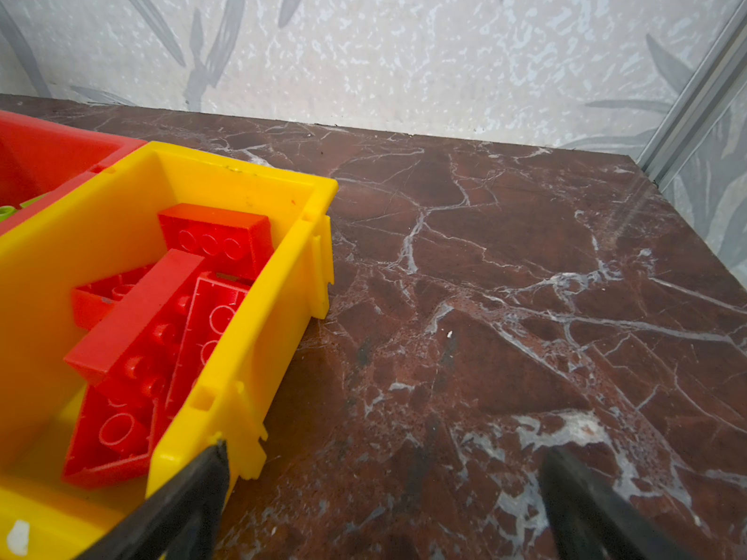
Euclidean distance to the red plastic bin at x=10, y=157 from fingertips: 30.1 centimetres
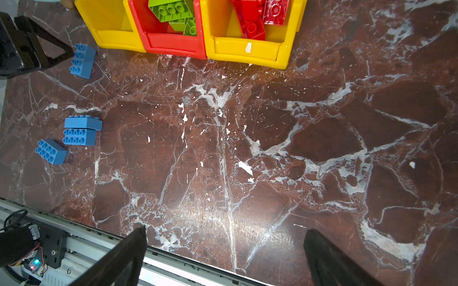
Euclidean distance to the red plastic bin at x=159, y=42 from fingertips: 28.8 centimetres
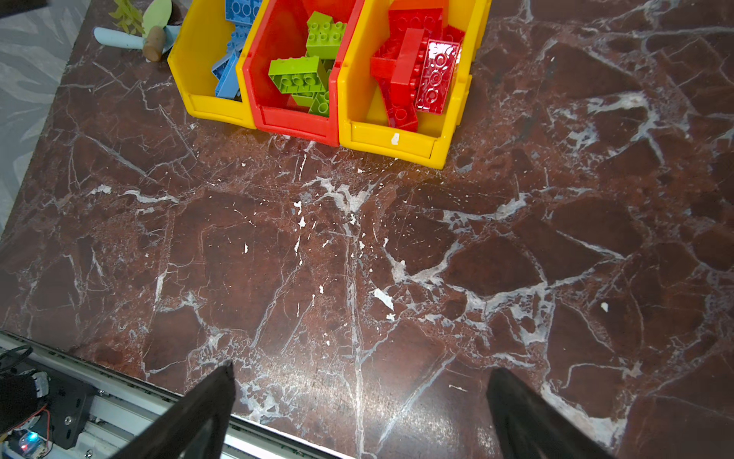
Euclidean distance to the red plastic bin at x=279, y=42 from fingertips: 36.2 centimetres
